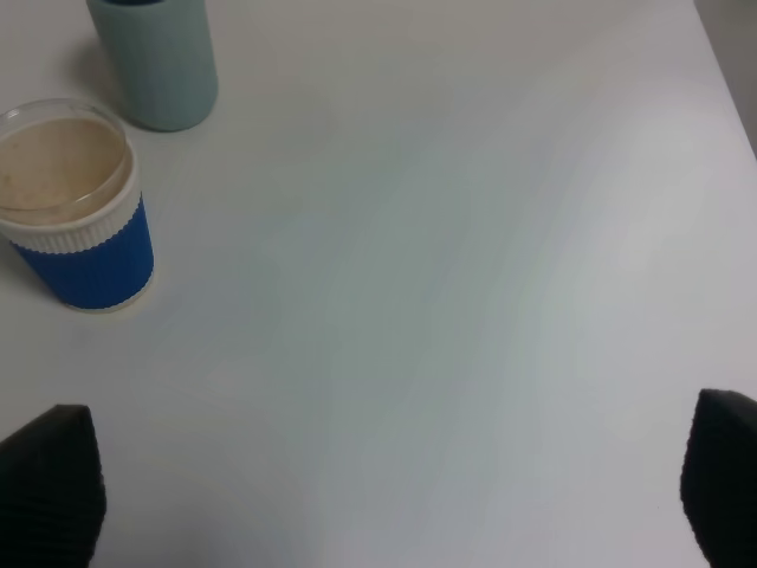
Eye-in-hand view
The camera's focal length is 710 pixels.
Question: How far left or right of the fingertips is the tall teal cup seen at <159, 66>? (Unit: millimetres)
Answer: left: 129mm

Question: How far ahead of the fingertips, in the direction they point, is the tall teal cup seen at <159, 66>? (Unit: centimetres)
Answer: roughly 33.4cm

